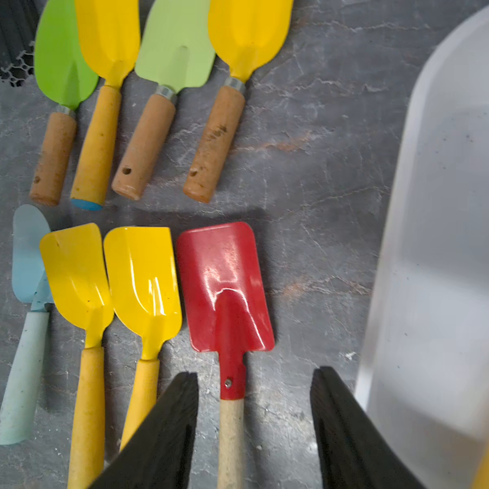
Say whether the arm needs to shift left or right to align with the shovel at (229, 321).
Compared with the jaws, the shovel at (229, 321) is off to the left.
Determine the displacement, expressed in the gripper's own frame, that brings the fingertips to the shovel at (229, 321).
The TCP reaches the shovel at (229, 321) after a tool-frame translation of 2.0 centimeters left, 5.9 centimeters down and 9.8 centimeters forward.
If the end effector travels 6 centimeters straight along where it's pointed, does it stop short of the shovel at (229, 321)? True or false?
true
